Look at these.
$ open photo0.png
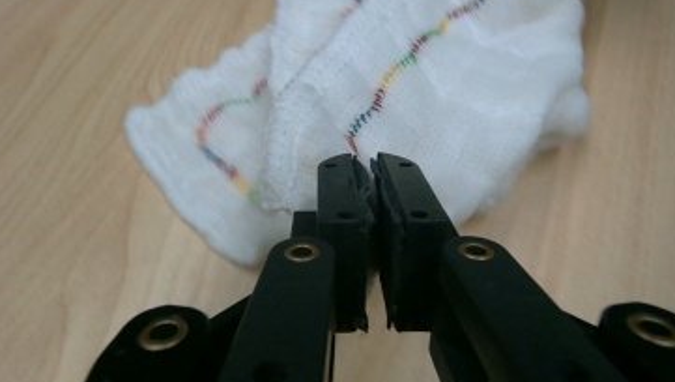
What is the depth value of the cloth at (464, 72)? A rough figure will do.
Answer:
7 inches
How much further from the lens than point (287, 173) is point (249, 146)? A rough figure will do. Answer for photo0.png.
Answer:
2 inches
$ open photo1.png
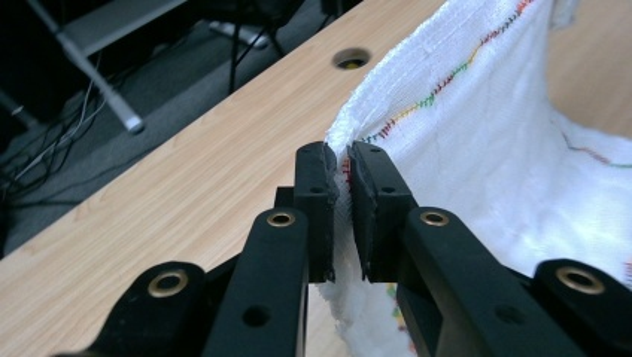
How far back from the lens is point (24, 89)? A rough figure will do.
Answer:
61 inches
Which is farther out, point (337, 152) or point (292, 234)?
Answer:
point (337, 152)
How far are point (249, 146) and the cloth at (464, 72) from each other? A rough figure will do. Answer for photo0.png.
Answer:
4 inches
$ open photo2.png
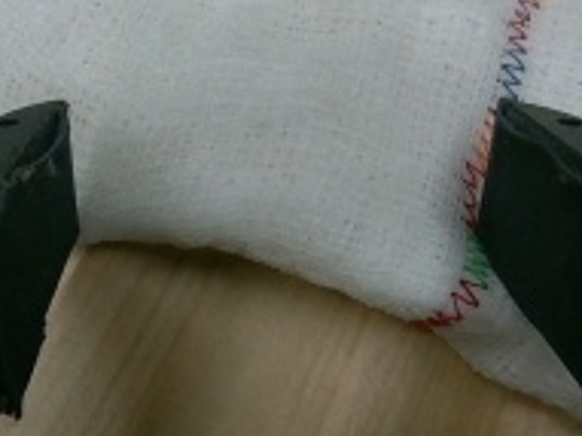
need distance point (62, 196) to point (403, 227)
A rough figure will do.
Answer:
2 inches
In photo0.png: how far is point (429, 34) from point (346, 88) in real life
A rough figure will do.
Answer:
2 inches
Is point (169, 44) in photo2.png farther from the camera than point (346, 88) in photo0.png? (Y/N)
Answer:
N
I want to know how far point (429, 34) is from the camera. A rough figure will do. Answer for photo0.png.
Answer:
7 inches
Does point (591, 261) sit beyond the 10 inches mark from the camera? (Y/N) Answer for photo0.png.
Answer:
N
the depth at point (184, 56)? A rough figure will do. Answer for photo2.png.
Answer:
4 inches
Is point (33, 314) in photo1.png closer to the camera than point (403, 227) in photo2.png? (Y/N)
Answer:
N
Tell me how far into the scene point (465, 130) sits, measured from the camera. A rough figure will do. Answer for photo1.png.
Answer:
7 inches
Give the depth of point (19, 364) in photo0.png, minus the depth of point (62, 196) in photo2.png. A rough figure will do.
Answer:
2 inches
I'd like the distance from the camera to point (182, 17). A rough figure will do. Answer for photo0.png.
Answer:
9 inches
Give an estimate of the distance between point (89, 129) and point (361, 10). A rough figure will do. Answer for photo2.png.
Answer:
2 inches
